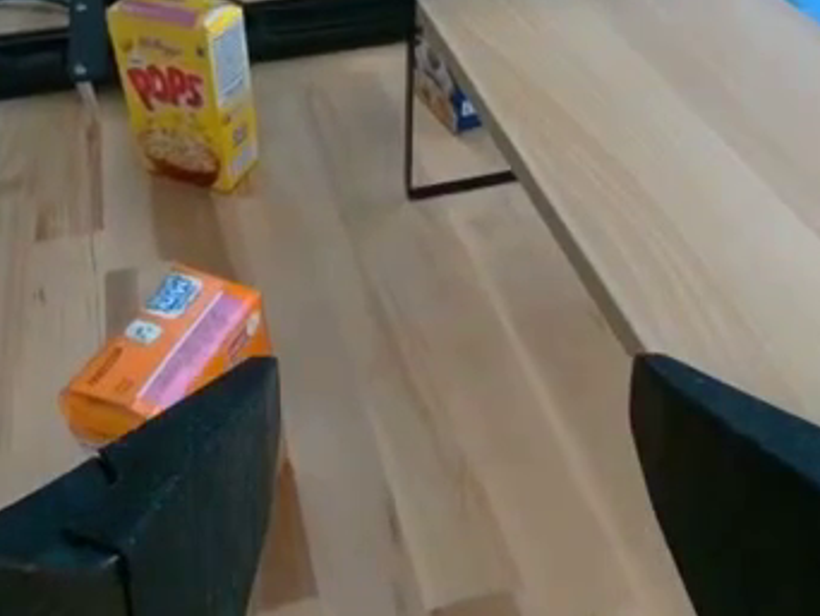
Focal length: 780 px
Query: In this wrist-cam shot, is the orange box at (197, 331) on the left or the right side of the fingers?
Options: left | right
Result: left
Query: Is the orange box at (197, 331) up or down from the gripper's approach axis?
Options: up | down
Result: down
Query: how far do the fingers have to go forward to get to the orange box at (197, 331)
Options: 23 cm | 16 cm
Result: 16 cm
